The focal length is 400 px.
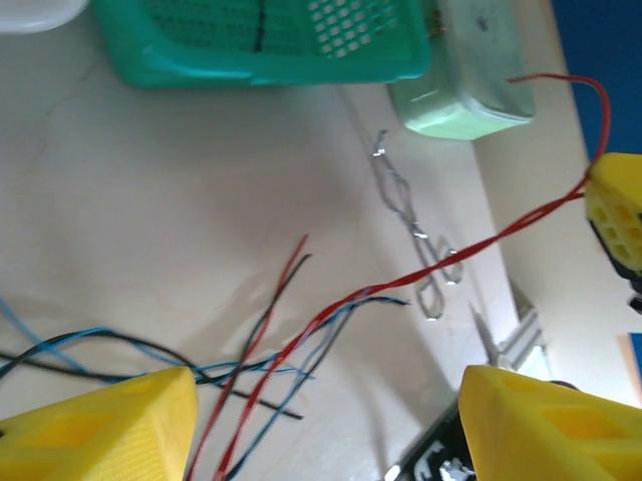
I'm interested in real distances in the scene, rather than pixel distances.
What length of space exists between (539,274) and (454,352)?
0.908 ft

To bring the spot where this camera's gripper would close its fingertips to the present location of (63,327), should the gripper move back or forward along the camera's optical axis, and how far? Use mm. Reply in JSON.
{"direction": "forward", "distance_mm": 130}

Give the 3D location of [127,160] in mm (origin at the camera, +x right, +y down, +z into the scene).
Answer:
(-129, -53, 260)

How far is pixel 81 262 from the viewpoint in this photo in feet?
0.769

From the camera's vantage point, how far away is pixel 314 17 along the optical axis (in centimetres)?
37.7

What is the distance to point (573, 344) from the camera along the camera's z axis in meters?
0.654

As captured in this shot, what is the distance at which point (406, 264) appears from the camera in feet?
1.474

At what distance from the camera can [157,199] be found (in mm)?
270

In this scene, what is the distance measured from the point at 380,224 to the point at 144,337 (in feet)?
0.856

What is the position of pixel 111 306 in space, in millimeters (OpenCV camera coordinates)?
(-129, 41, 242)

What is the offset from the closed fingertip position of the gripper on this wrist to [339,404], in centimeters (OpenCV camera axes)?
(1.5, 11.3, 26.1)

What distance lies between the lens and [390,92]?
0.472 meters

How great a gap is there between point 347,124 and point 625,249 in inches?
10.86

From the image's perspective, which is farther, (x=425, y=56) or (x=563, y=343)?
(x=563, y=343)

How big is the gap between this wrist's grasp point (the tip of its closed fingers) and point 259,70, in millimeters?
177

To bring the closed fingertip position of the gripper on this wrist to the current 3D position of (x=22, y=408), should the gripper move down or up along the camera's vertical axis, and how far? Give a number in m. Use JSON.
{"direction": "down", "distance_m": 0.054}

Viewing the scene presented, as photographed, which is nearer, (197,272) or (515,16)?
(197,272)

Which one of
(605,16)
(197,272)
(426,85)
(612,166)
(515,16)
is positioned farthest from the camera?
(515,16)

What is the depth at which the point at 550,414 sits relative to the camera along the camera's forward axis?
0.232 feet

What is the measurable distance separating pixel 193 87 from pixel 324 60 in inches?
4.24

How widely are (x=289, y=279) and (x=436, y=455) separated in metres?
0.266

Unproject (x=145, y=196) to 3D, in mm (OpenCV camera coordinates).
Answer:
(-118, -29, 265)

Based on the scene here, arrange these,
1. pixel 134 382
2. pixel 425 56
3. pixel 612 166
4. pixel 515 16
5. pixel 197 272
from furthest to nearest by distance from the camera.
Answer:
pixel 515 16 → pixel 425 56 → pixel 197 272 → pixel 612 166 → pixel 134 382

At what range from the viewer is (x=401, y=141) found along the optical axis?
0.477m

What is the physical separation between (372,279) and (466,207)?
237 mm

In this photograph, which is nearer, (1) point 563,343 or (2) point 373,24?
(2) point 373,24

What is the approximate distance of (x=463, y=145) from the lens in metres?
0.585
